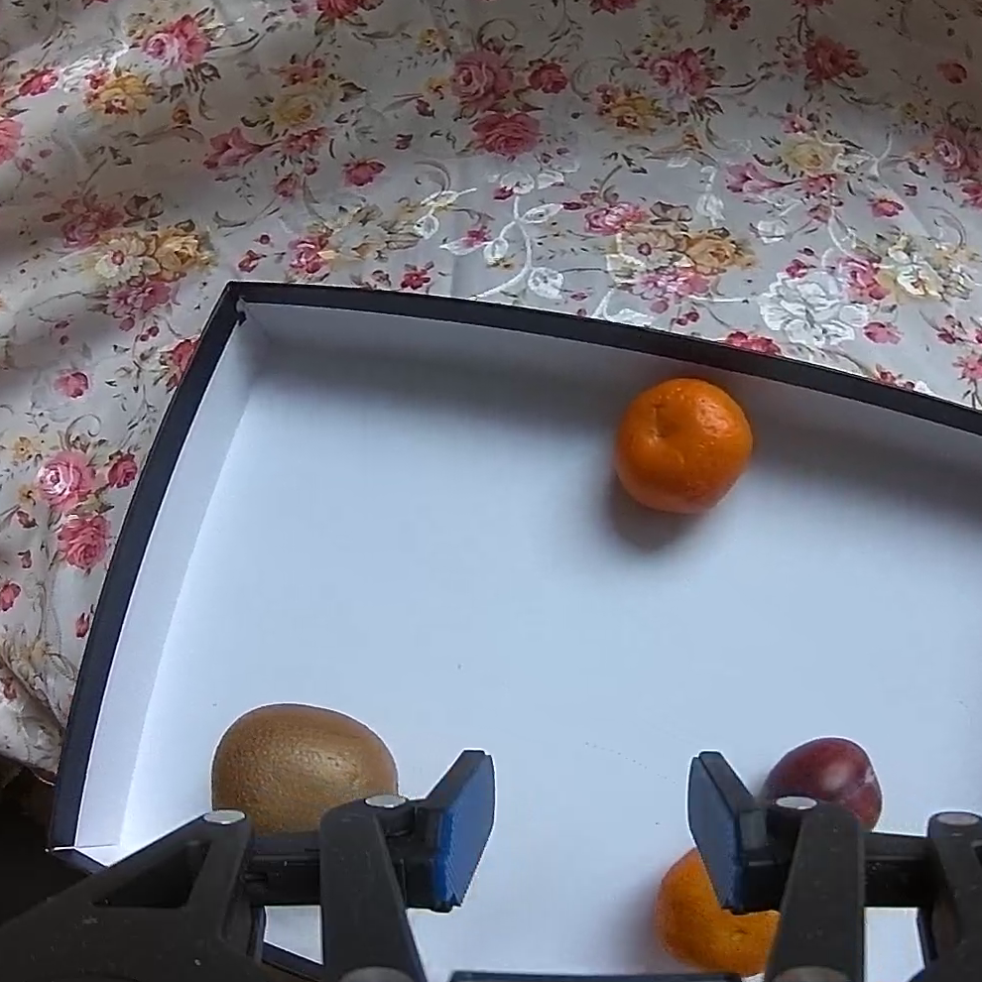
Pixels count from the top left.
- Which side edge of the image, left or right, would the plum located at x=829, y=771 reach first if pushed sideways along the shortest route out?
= right
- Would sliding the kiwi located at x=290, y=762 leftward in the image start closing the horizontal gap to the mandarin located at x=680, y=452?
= no
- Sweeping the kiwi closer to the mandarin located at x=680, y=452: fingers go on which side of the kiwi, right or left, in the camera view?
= left
